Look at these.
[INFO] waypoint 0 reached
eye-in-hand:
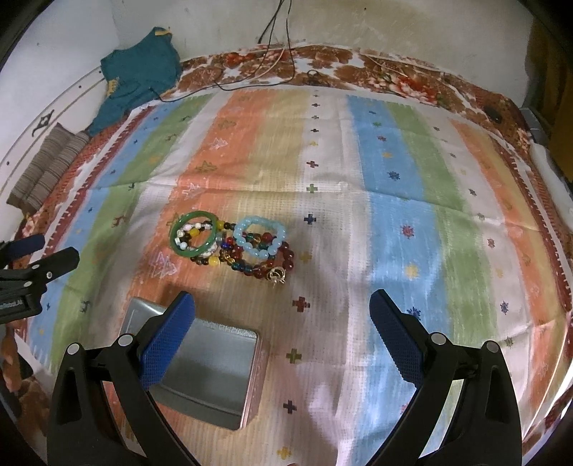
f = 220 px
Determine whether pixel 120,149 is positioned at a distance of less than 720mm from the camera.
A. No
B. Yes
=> B
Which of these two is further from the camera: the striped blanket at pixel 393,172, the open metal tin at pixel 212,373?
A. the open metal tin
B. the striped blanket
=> B
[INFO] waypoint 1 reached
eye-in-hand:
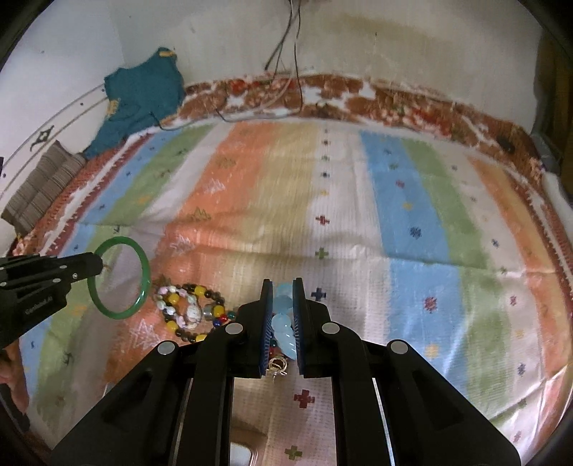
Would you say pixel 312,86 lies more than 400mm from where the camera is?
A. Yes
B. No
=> A
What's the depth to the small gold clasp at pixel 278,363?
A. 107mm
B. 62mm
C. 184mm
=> C
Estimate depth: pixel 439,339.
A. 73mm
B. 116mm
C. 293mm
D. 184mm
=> D
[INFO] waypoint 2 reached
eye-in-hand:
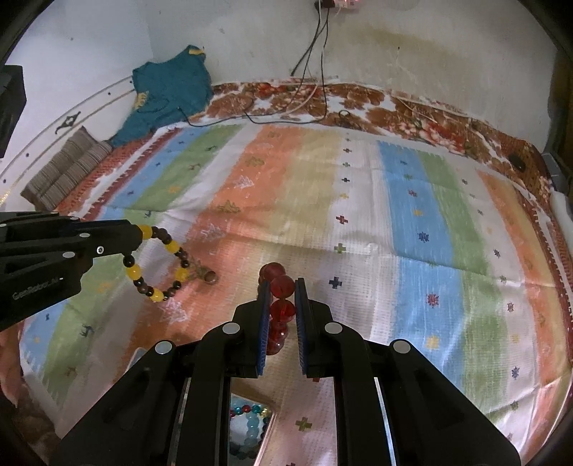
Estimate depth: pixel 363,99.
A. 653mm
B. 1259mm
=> A
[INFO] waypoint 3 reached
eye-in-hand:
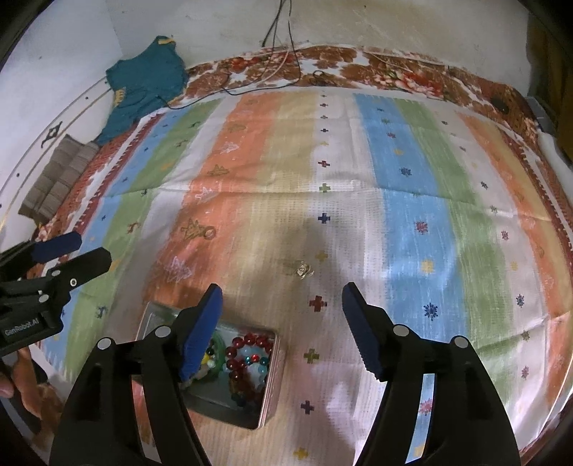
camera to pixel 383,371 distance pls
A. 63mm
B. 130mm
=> A
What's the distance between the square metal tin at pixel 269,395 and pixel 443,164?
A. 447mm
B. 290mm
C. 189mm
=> A
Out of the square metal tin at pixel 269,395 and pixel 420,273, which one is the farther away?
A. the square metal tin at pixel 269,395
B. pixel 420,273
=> B
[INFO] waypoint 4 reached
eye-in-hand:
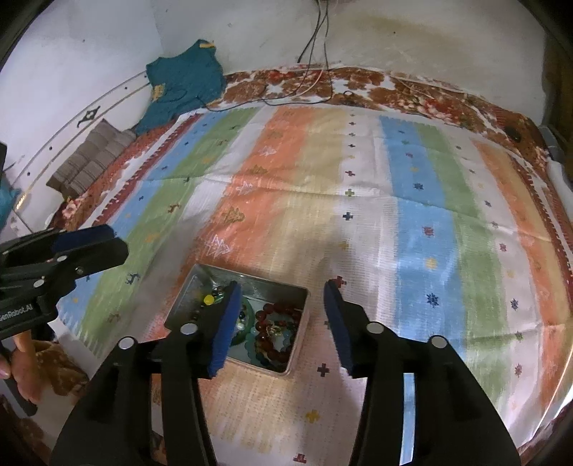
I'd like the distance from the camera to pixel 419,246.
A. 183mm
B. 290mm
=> B
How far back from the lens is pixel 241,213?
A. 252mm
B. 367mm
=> B
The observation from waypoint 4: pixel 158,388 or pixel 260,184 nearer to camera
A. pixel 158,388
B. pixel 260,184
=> A
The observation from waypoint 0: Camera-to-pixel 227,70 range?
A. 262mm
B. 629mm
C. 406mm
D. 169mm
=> B
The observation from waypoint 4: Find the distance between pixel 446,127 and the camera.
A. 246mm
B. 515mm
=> B
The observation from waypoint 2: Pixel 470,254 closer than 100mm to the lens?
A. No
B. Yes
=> A
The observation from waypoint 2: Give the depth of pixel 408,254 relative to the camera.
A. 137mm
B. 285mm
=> B
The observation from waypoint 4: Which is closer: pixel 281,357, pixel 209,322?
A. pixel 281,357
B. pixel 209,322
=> B
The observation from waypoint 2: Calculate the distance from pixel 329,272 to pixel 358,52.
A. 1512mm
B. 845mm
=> B
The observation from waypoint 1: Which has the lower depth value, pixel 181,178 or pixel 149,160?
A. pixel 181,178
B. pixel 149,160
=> A
